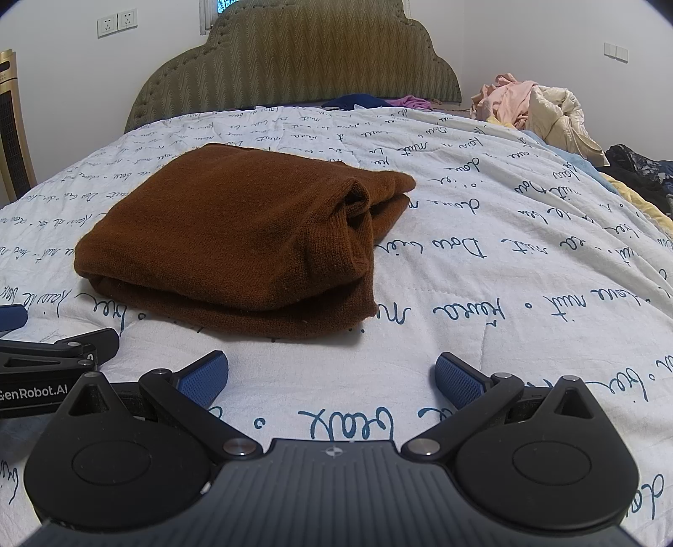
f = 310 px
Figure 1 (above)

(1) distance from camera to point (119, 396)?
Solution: Close to 7 centimetres.
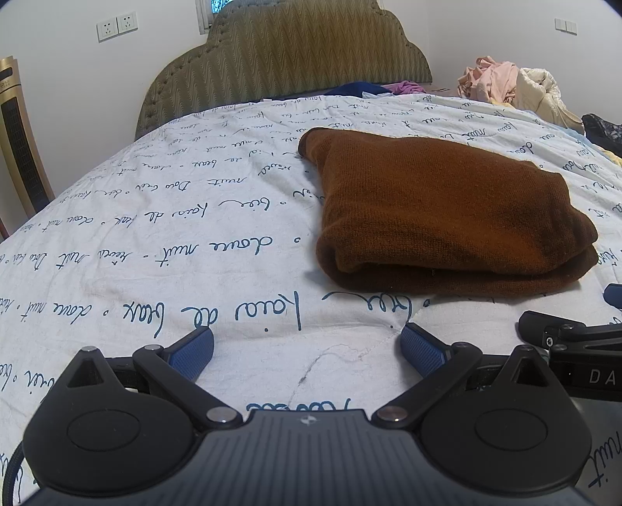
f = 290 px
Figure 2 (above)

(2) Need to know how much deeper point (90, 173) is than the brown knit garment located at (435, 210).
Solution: Something like 34 centimetres.
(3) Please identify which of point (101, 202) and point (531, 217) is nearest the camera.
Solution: Point (531, 217) is closest.
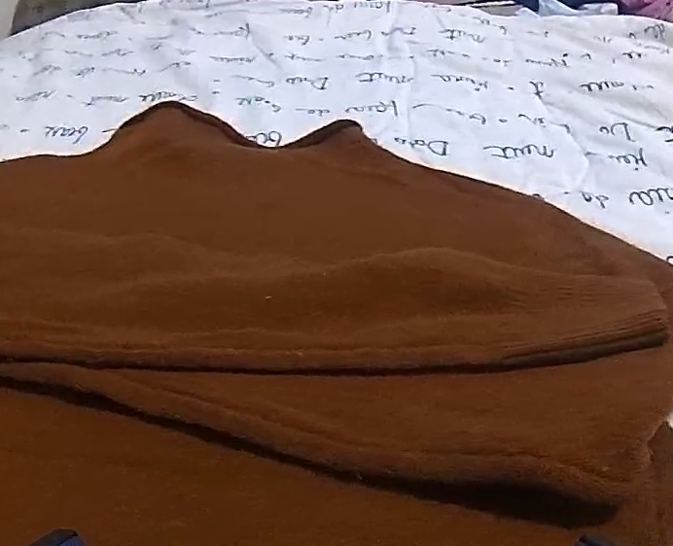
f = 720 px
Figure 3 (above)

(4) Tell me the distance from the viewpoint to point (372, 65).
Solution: 59 centimetres from the camera.
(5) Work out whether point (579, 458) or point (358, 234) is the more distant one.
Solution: It's point (358, 234).
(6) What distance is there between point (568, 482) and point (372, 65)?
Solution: Roughly 48 centimetres in a straight line.
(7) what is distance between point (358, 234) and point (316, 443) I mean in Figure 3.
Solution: The distance is about 14 centimetres.
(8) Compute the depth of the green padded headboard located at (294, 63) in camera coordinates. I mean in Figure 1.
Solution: Close to 120 centimetres.
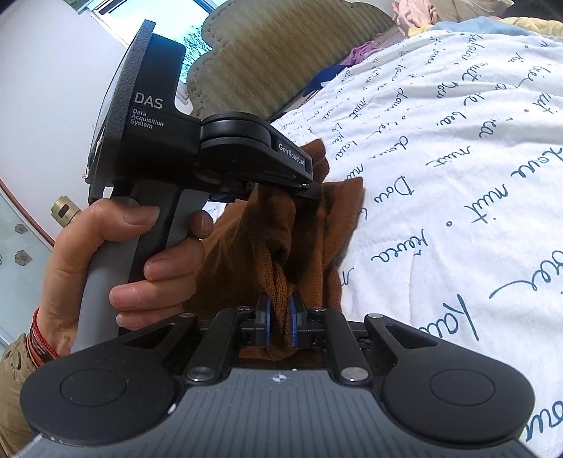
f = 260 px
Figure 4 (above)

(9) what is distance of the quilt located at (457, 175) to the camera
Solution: Roughly 17 centimetres.
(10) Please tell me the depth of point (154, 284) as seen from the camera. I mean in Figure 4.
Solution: Looks like 13 centimetres.
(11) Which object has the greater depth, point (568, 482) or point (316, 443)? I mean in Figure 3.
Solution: Point (316, 443) lies farther out.
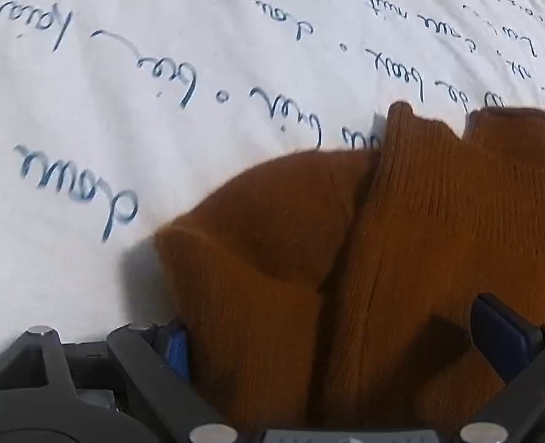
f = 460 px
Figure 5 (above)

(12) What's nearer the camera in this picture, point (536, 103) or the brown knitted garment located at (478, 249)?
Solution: The brown knitted garment located at (478, 249) is closer.
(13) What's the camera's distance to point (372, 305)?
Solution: 15 centimetres from the camera.
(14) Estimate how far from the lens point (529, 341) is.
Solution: 9 centimetres, roughly.
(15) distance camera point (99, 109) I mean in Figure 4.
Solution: Looks like 108 centimetres.
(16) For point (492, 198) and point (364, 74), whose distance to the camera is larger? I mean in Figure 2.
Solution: The farther one is point (364, 74).
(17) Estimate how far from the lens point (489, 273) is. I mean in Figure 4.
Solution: Point (489, 273) sits about 11 centimetres away.
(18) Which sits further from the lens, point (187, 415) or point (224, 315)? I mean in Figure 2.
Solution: I think point (224, 315).
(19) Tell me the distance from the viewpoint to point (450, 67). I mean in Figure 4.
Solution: It's about 24 centimetres away.
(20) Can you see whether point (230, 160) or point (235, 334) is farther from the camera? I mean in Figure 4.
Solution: Point (230, 160), it's more distant.
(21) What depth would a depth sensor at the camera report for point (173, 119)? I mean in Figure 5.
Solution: It's 17 centimetres away.
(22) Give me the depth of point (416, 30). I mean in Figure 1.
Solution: Around 142 centimetres.
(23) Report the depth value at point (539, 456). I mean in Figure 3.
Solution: I'd estimate 18 centimetres.
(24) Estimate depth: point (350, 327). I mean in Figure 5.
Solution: About 14 centimetres from the camera.
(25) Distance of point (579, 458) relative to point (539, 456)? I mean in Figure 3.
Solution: approx 1 centimetre
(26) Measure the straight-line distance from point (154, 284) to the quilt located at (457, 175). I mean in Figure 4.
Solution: Around 22 centimetres.
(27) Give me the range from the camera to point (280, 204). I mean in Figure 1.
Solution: 18 centimetres from the camera.
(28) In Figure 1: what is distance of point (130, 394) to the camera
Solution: 7 centimetres, roughly.
